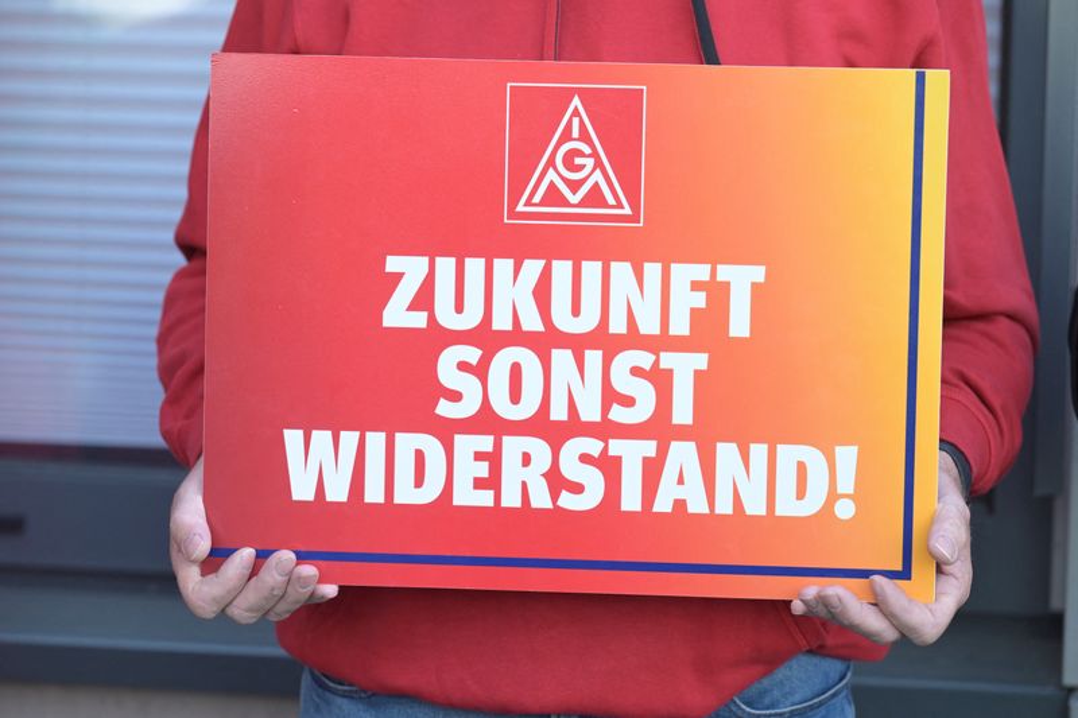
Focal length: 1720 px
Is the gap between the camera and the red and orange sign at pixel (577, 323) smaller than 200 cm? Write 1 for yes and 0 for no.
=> 1
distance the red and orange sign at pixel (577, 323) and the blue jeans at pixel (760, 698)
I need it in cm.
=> 31.6
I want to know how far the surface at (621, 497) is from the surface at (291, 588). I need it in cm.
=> 23.4
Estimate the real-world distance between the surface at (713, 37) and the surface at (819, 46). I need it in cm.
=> 7.9
